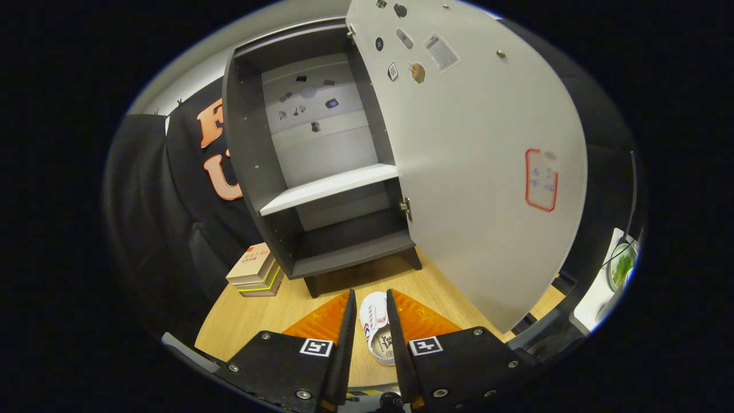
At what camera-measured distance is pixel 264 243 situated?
0.671 metres

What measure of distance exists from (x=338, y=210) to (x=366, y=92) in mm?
477

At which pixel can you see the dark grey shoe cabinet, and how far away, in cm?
(246, 155), 34.3 cm

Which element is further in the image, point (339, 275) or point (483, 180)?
point (339, 275)

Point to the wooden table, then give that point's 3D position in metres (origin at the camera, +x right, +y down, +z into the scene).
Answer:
[246, 321], at (-0.369, 0.362, 0.368)

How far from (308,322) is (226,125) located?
0.426m

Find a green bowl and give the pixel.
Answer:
[622, 267]

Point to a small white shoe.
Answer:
[375, 330]

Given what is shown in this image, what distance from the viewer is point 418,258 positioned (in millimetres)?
500

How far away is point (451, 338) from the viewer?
0.061 metres

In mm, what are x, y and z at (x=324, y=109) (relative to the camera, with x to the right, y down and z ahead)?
(-168, -422, 548)

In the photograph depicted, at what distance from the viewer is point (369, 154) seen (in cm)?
63.2

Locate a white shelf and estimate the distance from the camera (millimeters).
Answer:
(330, 186), 417 millimeters

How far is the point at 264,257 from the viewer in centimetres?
54.9

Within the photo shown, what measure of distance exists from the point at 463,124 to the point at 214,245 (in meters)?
1.187

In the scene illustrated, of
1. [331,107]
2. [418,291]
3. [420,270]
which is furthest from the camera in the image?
[331,107]

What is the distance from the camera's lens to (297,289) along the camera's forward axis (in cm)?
49.5

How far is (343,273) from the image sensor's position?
1.719 ft

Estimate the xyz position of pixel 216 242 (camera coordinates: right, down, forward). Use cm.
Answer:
(-86.7, 18.1, 76.9)

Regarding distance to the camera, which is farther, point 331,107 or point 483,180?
point 331,107

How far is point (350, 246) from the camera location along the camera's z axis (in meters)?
0.504

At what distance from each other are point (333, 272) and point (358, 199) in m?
0.305
